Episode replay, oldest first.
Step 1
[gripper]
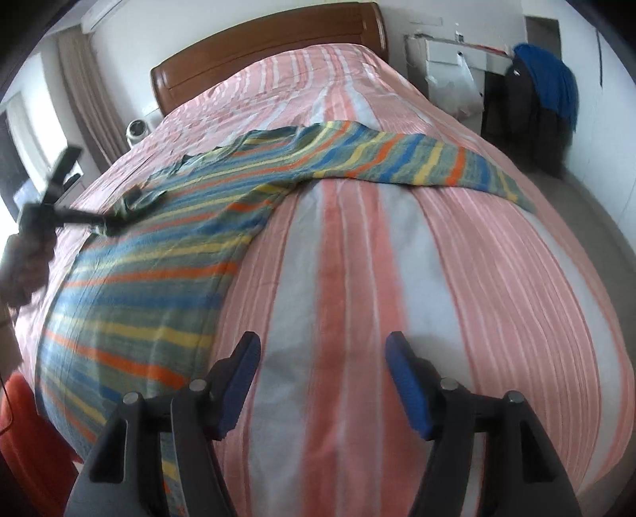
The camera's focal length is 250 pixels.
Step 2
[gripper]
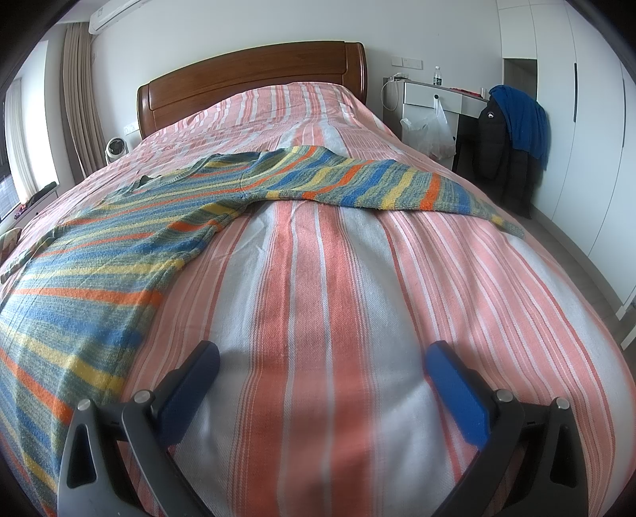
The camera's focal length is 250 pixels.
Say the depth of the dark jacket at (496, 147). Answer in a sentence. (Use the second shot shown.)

The scene depth at the dark jacket at (496, 147) is 1108 mm.

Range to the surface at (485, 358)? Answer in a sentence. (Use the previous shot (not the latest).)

The range from the camera to the surface at (485, 358) is 99 mm.

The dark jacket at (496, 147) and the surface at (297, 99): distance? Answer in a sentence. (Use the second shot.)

The straight-line distance between the dark jacket at (496, 147) and the surface at (297, 99) is 1272 mm.

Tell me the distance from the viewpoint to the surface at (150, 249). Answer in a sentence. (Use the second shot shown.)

The distance from the camera to the surface at (150, 249) is 153 mm.

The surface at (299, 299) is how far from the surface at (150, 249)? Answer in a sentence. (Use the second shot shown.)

The vector from the surface at (150, 249) to the surface at (299, 299) has a length of 130 mm.

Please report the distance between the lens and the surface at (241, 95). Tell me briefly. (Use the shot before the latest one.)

The surface at (241, 95) is at a depth of 1039 mm.

